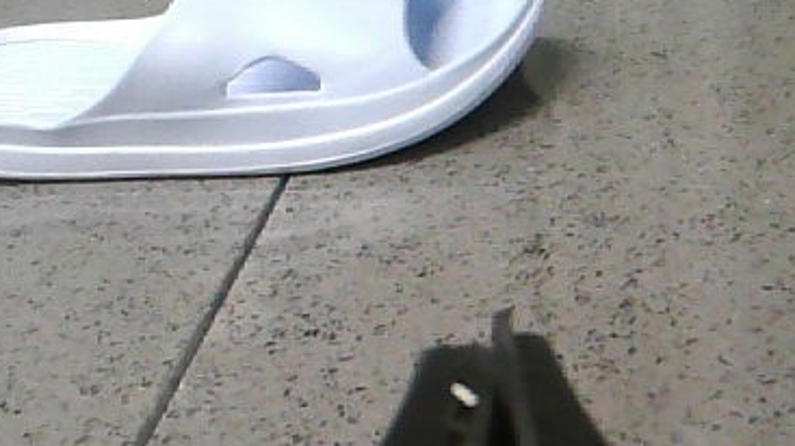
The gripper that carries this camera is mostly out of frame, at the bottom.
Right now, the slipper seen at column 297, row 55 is 245 mm from the gripper tips.
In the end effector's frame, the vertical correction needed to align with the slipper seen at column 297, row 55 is 27 mm down.
